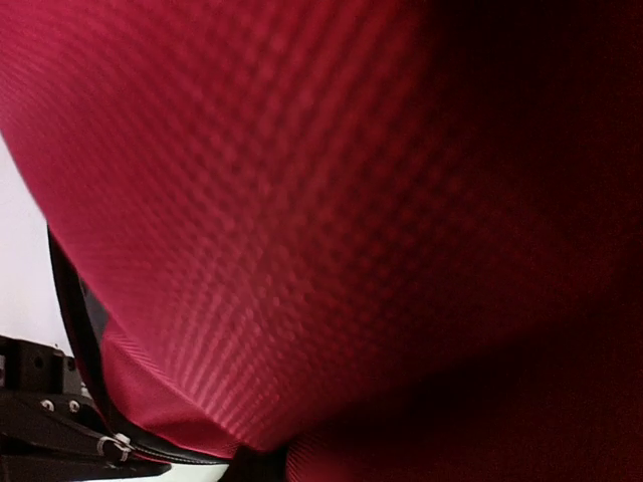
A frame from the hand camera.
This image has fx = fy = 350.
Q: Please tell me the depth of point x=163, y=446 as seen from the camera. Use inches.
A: Around 4.4 in.
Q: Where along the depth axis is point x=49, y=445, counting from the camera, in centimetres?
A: Around 10.1 cm.
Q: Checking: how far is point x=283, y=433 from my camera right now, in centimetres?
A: Around 6.4 cm.
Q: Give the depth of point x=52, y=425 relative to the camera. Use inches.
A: Around 4.2 in.
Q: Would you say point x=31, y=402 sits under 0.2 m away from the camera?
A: Yes.
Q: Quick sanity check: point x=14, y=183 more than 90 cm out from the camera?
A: No.
